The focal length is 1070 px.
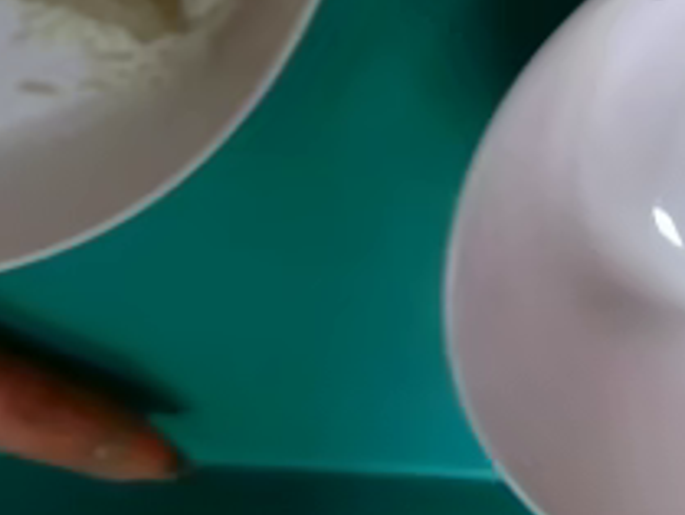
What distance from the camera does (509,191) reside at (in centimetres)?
14.4

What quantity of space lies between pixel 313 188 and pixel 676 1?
69 mm

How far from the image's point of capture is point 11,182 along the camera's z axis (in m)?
0.19

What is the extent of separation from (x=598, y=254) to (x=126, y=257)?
0.09 metres

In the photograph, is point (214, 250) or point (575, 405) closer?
point (575, 405)

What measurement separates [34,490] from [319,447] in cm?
5.7

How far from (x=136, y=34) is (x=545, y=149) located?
6.4cm

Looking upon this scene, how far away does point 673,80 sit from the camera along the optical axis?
164 mm

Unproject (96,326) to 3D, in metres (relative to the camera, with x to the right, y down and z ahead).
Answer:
(-0.044, 0.013, 0.214)

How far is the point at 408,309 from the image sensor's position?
0.20 m

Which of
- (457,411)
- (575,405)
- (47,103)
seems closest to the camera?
(575,405)

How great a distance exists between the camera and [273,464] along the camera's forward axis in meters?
0.23

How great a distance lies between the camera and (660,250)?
0.18 metres

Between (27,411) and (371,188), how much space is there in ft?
0.24

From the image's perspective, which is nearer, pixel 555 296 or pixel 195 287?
pixel 555 296

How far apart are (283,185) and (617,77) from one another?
6.1 cm

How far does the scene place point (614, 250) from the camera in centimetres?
17.7

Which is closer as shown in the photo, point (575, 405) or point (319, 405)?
point (575, 405)

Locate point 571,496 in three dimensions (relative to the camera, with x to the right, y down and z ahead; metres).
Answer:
(0.035, 0.036, 0.157)

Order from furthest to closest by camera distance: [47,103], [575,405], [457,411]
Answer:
[457,411], [47,103], [575,405]

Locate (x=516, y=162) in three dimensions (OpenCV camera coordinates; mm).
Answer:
(23, -13, 142)

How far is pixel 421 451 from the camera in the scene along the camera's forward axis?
0.716ft

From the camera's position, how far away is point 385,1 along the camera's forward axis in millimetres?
170
